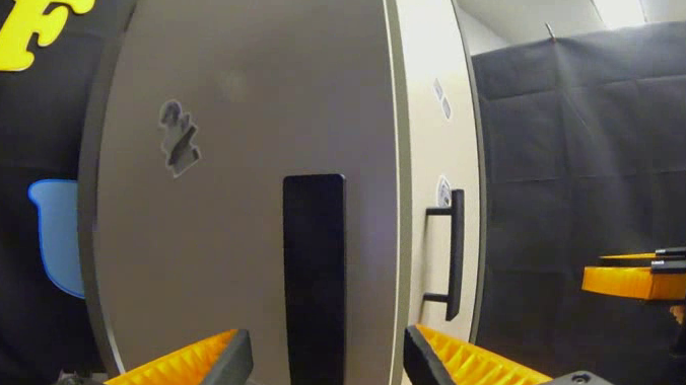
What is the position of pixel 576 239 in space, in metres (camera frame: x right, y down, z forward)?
(0.819, 0.195, 0.912)

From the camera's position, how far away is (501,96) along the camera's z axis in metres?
1.169

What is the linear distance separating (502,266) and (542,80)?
83.8 cm

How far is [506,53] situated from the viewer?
1143mm

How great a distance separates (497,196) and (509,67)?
24.17 inches

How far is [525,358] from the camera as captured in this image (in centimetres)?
94.7

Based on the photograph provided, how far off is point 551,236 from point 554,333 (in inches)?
16.43

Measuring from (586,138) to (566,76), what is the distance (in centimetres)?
28.8

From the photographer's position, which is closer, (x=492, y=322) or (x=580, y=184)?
(x=580, y=184)

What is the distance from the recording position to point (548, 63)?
1010 millimetres

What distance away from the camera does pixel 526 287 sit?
1.019m

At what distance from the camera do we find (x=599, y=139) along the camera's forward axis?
2.862ft

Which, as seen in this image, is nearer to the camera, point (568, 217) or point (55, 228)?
point (55, 228)

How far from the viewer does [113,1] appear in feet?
1.836

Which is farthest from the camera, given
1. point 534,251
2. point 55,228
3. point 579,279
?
point 534,251

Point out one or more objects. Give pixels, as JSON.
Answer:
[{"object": "long black bar handle", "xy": [315, 287]}]

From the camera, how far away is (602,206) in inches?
33.67

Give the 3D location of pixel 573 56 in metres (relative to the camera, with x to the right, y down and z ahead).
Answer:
(0.917, -0.589, 0.927)
